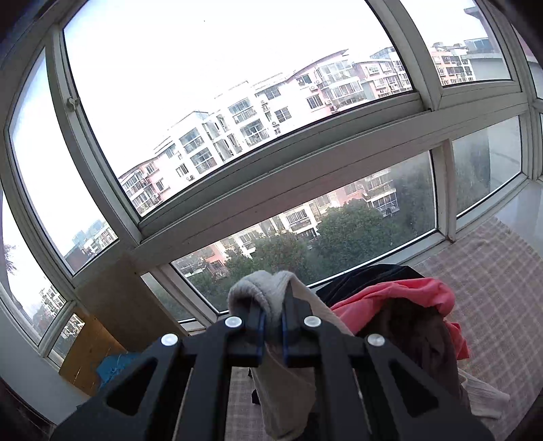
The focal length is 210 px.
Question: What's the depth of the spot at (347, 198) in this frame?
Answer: The spot at (347, 198) sits about 500 mm away.

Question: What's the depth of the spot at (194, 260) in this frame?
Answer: The spot at (194, 260) sits about 595 mm away.

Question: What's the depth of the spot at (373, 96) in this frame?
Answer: The spot at (373, 96) sits about 383 mm away.

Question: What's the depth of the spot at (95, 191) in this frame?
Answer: The spot at (95, 191) sits about 426 mm away.

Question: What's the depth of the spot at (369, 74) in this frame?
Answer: The spot at (369, 74) sits about 360 mm away.

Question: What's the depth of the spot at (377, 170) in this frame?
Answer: The spot at (377, 170) sits about 405 mm away.

